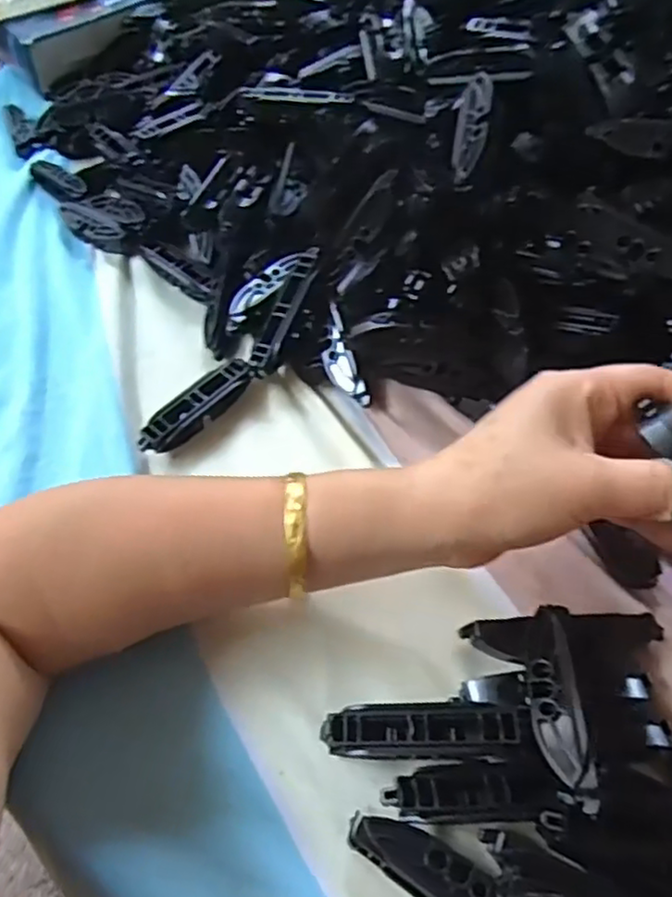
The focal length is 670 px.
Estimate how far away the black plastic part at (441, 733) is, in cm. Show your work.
Endpoints: (320, 733), (532, 729)
Real size ≈ 8.5 cm
Size in the image = √((532 - 320)² + (733 - 729)²) = 212 px
Distance from the camera = focal length × real size / size in the image = 670 × 8.5 / 212 = 26.9 cm
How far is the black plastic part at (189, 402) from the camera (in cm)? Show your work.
Endpoints: (140, 451), (250, 364)
Real size ≈ 8.0 cm
Size in the image = √((250 - 140)² + (451 - 364)²) = 140 px
Distance from the camera = focal length × real size / size in the image = 670 × 8.0 / 140 = 38.3 cm
